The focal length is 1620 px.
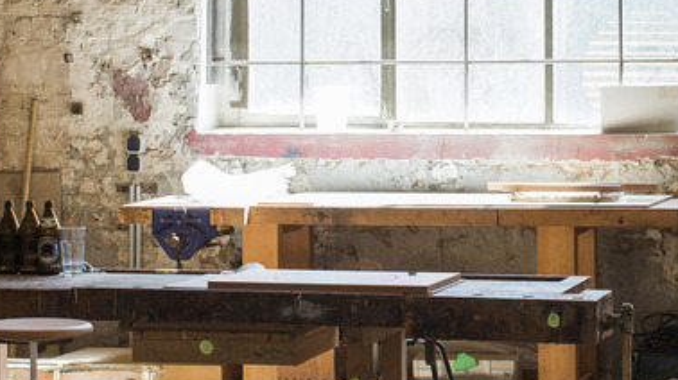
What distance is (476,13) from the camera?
7.06m

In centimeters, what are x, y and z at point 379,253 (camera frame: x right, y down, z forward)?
(17, 27, 688)

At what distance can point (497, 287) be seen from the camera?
14.7ft

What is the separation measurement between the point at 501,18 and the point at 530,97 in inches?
14.3

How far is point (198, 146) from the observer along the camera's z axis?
703 cm

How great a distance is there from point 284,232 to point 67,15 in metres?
1.55

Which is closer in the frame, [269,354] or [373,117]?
[269,354]

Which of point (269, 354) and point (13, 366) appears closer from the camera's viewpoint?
point (269, 354)

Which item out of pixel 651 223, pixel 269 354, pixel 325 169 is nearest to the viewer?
pixel 269 354

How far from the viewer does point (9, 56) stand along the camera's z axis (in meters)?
7.15

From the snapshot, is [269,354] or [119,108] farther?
[119,108]

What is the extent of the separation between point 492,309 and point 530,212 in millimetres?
1831

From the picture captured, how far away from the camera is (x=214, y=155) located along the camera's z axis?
703cm

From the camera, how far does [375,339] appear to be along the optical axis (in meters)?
4.45

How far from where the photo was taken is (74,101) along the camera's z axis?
7.11 meters

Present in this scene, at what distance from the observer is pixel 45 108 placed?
281 inches

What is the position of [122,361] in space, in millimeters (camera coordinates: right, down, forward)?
(-879, 697, 6542)

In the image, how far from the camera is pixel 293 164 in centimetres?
699

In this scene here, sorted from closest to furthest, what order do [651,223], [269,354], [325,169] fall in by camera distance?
[269,354]
[651,223]
[325,169]

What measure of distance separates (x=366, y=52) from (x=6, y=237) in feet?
8.67

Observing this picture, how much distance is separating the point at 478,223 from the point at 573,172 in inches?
36.9

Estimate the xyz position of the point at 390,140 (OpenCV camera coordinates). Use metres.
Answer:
(0.22, -0.21, 6.93)

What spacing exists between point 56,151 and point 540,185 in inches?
84.9
